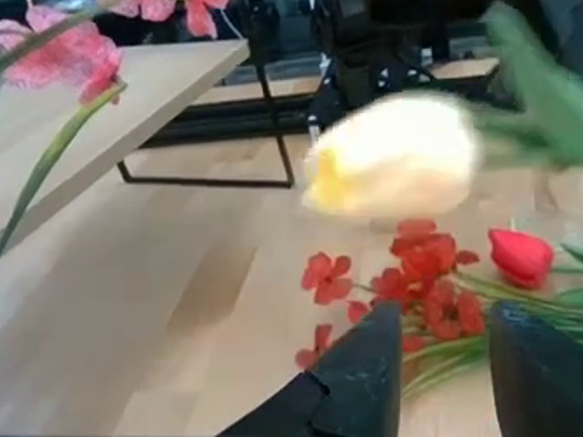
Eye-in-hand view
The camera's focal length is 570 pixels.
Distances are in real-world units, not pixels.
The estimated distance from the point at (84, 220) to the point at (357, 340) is 567 mm.
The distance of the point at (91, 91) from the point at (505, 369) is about 211 mm.
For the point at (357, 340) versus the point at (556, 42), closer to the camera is the point at (357, 340).
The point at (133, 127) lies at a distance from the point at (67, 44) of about 148 mm.
